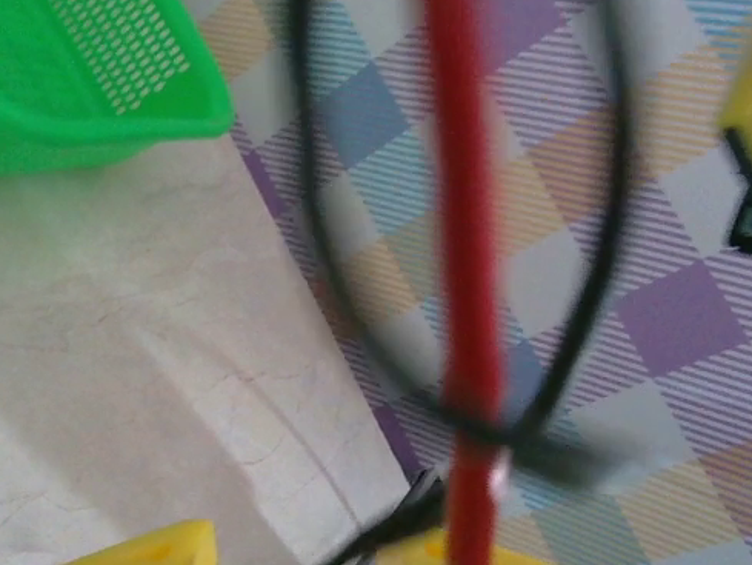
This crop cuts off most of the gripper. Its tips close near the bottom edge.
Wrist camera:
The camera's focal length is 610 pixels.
How far should I advance the hand so its fingertips are level with the green basket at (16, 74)?
(a) 84.5cm
(b) 38.2cm
(c) 56.8cm
=> b
Would the gripper have to move left or right to meet the green basket?
(a) right
(b) left
=> b
Which way, up or down in the wrist camera picture, should the jaws move so they point straight at the green basket?
(a) up
(b) down
=> a
